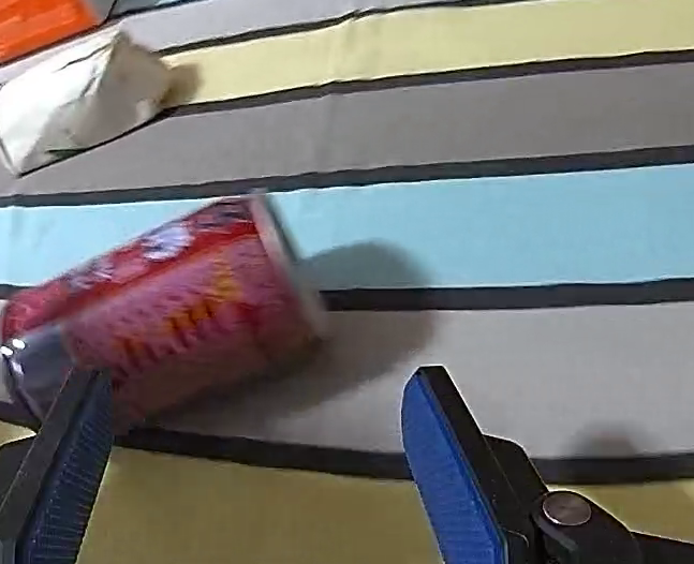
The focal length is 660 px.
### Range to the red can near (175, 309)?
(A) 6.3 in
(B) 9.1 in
A

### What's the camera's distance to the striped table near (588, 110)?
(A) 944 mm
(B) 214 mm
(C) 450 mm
B

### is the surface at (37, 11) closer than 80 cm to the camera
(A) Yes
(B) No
A

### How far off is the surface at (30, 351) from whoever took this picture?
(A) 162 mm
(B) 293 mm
A

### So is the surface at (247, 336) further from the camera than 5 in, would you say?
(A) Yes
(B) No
A

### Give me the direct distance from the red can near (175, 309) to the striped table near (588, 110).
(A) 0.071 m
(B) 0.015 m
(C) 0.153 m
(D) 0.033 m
C

